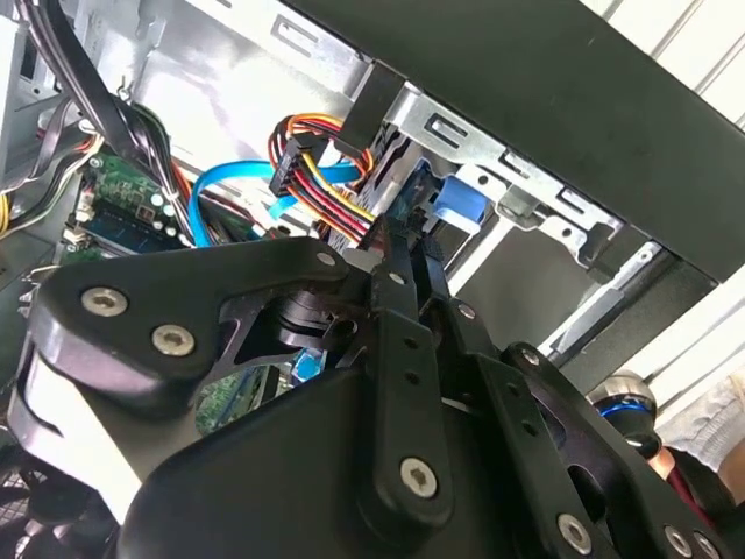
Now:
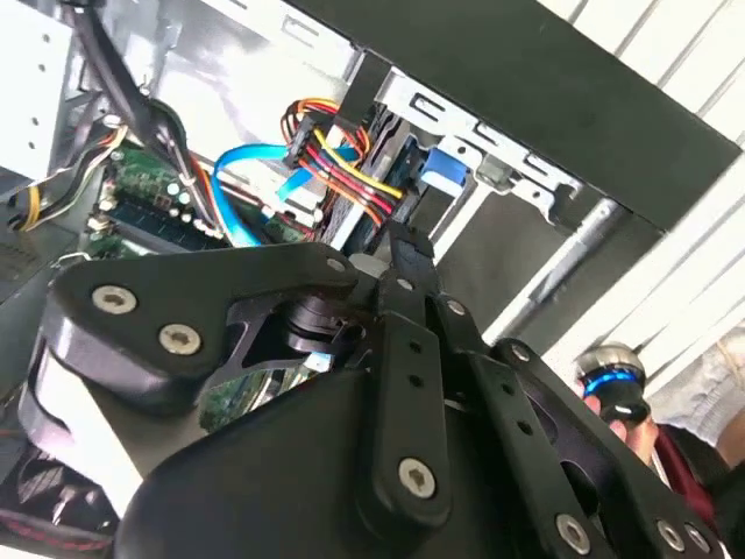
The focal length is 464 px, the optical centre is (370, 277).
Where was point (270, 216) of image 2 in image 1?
[261, 234]
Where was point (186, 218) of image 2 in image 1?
[171, 232]
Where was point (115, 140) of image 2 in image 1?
[93, 146]
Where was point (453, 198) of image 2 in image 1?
[468, 235]
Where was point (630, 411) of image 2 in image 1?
[641, 445]
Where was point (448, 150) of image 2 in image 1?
[467, 180]
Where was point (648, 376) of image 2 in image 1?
[659, 407]
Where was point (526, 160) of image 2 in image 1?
[560, 195]
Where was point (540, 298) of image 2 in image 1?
[564, 348]
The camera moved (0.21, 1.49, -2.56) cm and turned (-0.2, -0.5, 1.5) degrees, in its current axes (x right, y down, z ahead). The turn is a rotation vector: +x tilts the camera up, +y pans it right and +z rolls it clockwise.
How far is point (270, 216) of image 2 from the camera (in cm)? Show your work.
Same point in image 1: (261, 234)
Lens distortion: small
With the camera's turn undone = (261, 234) rotated by (0.2, 0.5, -1.5) degrees = (264, 235)
Disparity in y = 235 - 216 = 19 px
Pixels from centre = 235 - 277 = -42 px
Depth = (focal length · move down - pixels from centre · move ahead) / disparity = (464 · 1.49 - (-42) · (-2.56)) / 19 = (691.36 - 107.52) / 19 = 583.84 / 19 = 30.7 cm
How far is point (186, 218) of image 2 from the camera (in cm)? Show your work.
Same point in image 1: (171, 232)
Lens distortion: small
With the camera's turn undone = (171, 232) rotated by (0.2, 0.5, -1.5) degrees = (175, 236)
Disparity in y = 236 - 218 = 18 px
Pixels from centre = 236 - 277 = -41 px
Depth = (focal length · move down - pixels from centre · move ahead) / disparity = (464 · 1.49 - (-41) · (-2.56)) / 18 = (691.36 - 104.96) / 18 = 586.4 / 18 = 32.6 cm
